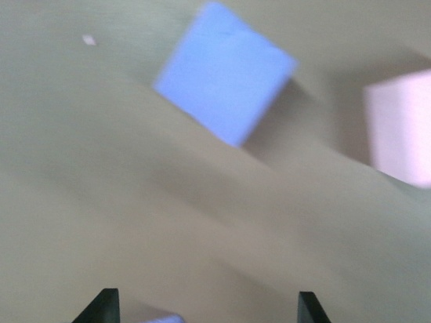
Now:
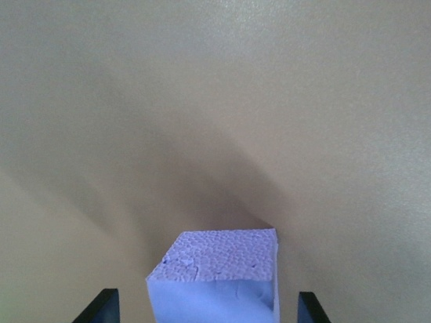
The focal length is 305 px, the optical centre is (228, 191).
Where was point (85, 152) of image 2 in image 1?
[52, 293]
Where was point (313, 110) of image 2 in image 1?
[177, 243]
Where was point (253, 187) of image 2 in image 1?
[158, 295]
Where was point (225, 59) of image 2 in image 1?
[117, 225]
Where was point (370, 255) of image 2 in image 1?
[244, 322]
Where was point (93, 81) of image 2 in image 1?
[47, 251]
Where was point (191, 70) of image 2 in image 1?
[101, 235]
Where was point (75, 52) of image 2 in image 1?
[32, 237]
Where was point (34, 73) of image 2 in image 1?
[11, 253]
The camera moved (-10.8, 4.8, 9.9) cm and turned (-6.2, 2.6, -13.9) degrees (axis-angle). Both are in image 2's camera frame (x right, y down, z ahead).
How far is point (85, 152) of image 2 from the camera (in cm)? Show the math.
Same point in image 1: (52, 293)
Lens distortion: small
With the camera's turn undone = (52, 293) rotated by (6.2, -2.6, 13.9) degrees = (22, 214)
Shift in x = 22 - 85 = -63 px
Pixels from centre = 22 - 228 = -206 px
Depth = (focal length * move right - pixels from centre * move ahead) / shift = (305 * (-10.8) - (-206) * 9.9) / (-63) = (-3294 - (-2039.4)) / (-63) = -1254.6 / (-63) = 19.9 cm
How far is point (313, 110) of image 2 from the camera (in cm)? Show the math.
Same point in image 1: (177, 243)
Lens distortion: small
With the camera's turn undone = (177, 243) rotated by (6.2, -2.6, 13.9) degrees = (156, 195)
Shift in x = 156 - 313 = -157 px
Pixels from centre = 156 - 228 = -72 px
Depth = (focal length * move right - pixels from centre * move ahead) / shift = (305 * (-10.8) - (-72) * 9.9) / (-157) = (-3294 - (-712.8)) / (-157) = -2581.2 / (-157) = 16.4 cm
